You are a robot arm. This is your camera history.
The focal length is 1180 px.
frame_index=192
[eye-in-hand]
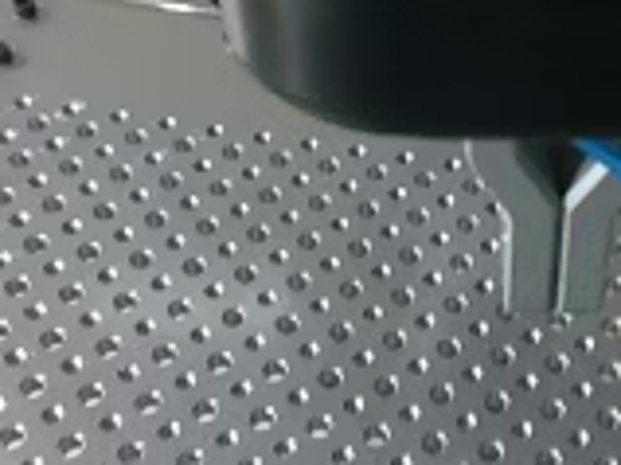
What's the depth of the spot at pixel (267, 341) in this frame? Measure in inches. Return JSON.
{"estimate_in": 17.2}
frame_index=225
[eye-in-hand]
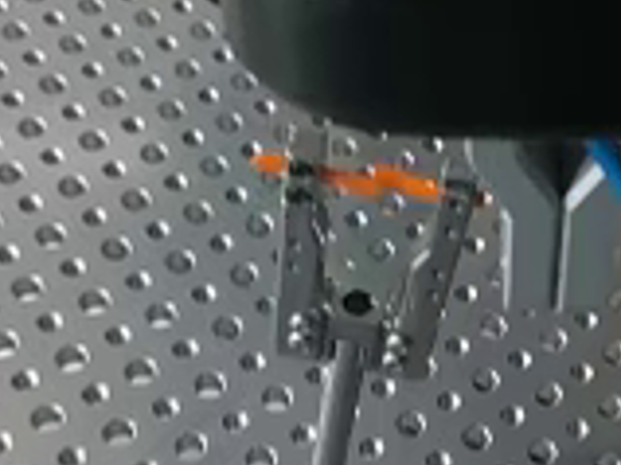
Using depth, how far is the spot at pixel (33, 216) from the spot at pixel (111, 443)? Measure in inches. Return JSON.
{"estimate_in": 3.1}
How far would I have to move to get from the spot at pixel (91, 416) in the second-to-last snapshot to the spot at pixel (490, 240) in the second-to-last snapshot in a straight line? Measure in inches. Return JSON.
{"estimate_in": 6.4}
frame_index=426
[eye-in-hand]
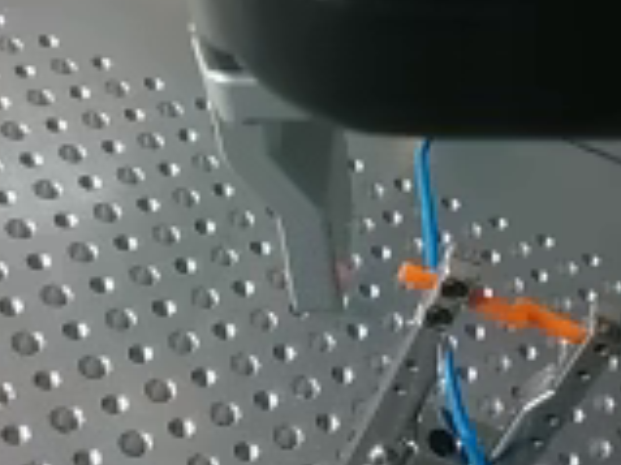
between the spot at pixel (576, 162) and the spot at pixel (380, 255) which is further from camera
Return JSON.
{"estimate": "spot at pixel (576, 162)"}
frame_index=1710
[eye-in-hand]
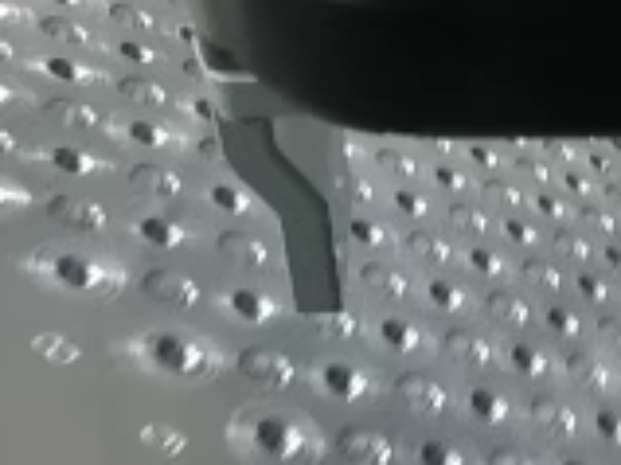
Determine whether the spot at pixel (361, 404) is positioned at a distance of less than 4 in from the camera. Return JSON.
{"estimate": false}
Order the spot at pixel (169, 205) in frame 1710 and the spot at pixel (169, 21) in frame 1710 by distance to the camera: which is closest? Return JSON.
{"estimate": "spot at pixel (169, 205) in frame 1710"}
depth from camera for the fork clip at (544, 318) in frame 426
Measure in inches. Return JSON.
{"estimate_in": 7.6}
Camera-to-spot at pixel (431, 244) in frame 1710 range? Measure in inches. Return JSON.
{"estimate_in": 9.4}
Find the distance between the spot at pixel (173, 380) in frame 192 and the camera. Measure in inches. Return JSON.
{"estimate_in": 16.8}
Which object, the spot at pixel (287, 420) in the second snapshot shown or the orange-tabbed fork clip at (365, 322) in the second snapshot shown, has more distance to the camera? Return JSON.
{"estimate": "spot at pixel (287, 420) in the second snapshot shown"}
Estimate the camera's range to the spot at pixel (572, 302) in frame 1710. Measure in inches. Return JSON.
{"estimate_in": 9.6}
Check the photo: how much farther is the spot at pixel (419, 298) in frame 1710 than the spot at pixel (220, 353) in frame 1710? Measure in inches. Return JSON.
{"estimate_in": 1.4}
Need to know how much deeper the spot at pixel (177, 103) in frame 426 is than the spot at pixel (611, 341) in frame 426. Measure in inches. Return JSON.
{"estimate_in": 10.2}
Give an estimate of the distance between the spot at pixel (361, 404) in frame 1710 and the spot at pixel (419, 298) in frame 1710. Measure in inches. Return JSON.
{"estimate_in": 1.4}
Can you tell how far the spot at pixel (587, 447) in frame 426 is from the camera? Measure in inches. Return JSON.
{"estimate_in": 15.3}
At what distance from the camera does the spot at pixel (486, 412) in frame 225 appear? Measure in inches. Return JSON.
{"estimate_in": 13.9}
